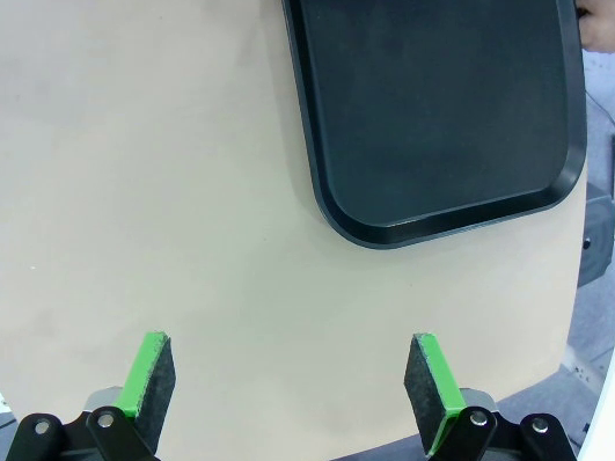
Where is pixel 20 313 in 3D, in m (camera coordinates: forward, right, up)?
(0.279, -0.233, -0.066)

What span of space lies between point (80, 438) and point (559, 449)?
114 mm

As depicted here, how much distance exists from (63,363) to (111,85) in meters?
0.230

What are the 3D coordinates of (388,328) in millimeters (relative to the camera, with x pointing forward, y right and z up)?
(354, 71, -85)

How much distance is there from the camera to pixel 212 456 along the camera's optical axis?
362 mm

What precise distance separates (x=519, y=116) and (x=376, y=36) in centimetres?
14.3

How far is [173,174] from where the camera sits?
0.275 metres

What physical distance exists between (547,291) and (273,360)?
0.949ft

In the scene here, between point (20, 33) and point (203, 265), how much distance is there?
221 millimetres

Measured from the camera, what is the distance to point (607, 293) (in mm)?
1621

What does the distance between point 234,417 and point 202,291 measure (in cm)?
13.3

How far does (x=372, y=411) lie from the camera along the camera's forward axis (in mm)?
383

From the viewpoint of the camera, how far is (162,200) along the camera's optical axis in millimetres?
280

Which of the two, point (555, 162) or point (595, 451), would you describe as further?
point (595, 451)

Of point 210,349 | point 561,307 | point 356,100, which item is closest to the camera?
point 356,100

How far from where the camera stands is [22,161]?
24.7 cm

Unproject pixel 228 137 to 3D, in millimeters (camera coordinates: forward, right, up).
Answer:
(276, -53, 64)

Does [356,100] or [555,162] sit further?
[555,162]

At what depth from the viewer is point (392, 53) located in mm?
278

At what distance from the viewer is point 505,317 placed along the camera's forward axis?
384 millimetres

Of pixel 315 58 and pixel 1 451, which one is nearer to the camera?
pixel 315 58

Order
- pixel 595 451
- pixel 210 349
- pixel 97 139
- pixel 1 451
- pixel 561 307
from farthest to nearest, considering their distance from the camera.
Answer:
pixel 1 451 > pixel 595 451 > pixel 561 307 > pixel 210 349 > pixel 97 139

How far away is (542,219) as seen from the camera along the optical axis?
357 mm
